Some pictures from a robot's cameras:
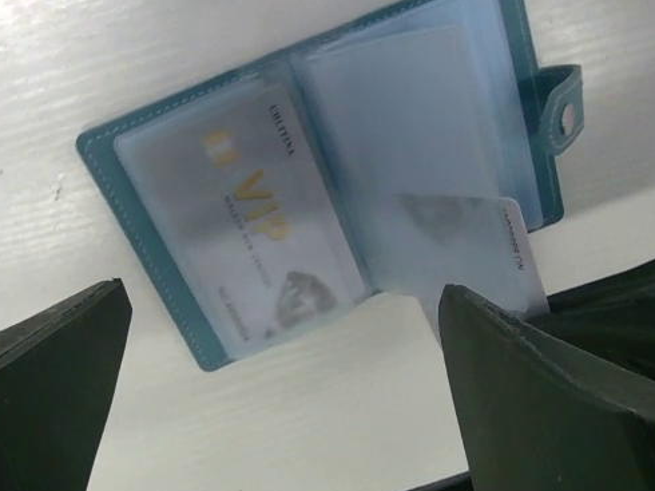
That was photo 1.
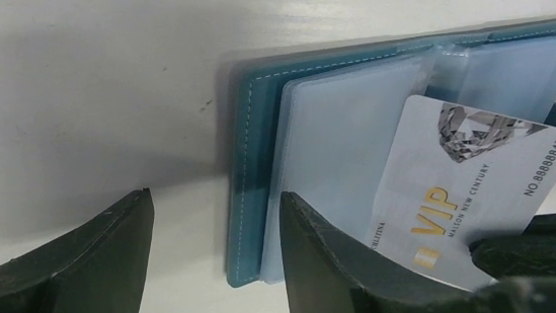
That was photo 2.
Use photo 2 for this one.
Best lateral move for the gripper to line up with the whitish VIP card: right.
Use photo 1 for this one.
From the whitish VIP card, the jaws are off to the right as seen in the photo.
